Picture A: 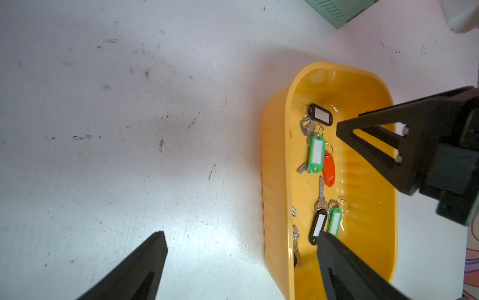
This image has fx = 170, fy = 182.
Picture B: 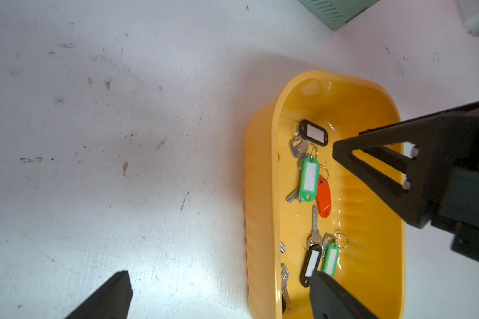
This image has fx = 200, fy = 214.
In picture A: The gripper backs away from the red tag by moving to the left.
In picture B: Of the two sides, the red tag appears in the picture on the right.
